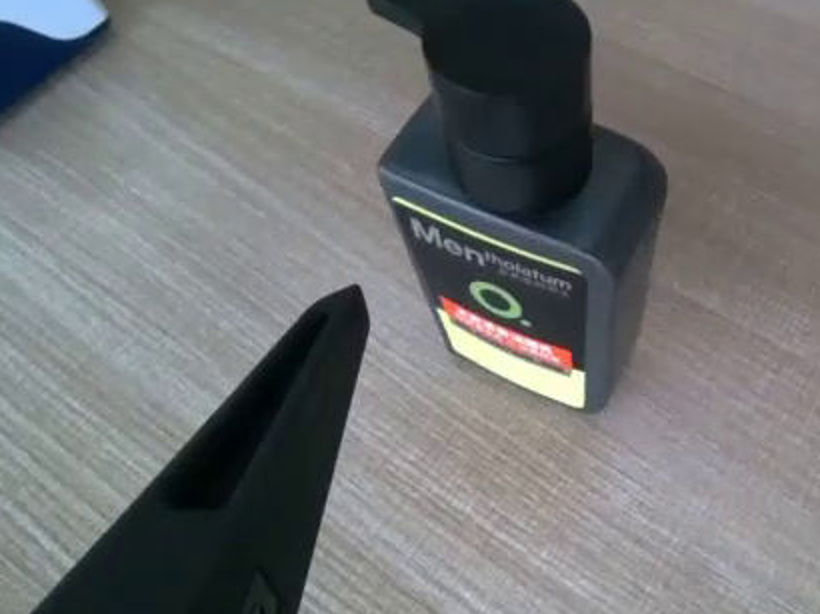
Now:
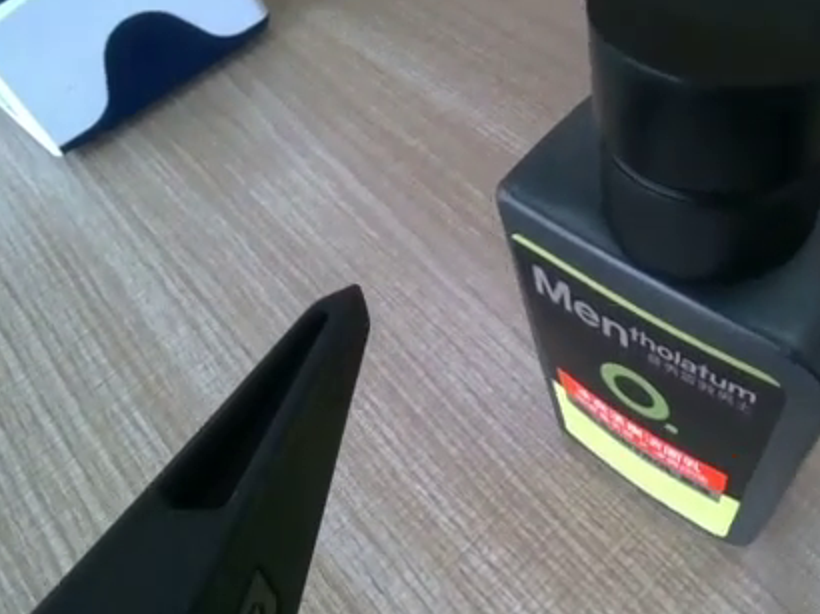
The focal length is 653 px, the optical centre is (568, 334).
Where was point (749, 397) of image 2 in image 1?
[566, 286]
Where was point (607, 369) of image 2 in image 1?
[473, 286]
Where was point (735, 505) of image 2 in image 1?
[581, 375]
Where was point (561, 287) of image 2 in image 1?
[432, 230]
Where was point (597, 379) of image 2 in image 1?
[468, 296]
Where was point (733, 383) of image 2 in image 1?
[555, 278]
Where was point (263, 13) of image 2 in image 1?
[103, 14]
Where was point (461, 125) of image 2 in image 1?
[322, 109]
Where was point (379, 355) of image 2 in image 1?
[284, 315]
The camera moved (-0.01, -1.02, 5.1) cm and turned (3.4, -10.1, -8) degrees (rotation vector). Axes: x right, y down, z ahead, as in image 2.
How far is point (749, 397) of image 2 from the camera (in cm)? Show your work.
Same point in image 1: (566, 286)
Lens distortion: small
Without the rotation = (566, 286) rotated by (-3.4, 10.1, 8) degrees = (686, 333)
Parallax in y = 333 - 397 = -64 px
Pixels from centre = 333 - 334 = -1 px
Depth = (focal length × move down - pixels from centre × move ahead) / parallax = (653 × (-1.02) - (-1) × 5.1) / (-64) = (-666.06 - (-5.1)) / (-64) = -660.96 / (-64) = 10.3 cm
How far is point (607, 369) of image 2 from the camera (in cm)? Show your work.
Same point in image 1: (473, 286)
Lens distortion: small
Without the rotation = (473, 286) rotated by (-3.4, 10.1, 8) degrees = (593, 320)
Parallax in y = 320 - 369 = -49 px
Pixels from centre = 320 - 334 = -14 px
Depth = (focal length × move down - pixels from centre × move ahead) / parallax = (653 × (-1.02) - (-14) × 5.1) / (-49) = (-666.06 - (-71.4)) / (-49) = -594.66 / (-49) = 12.1 cm
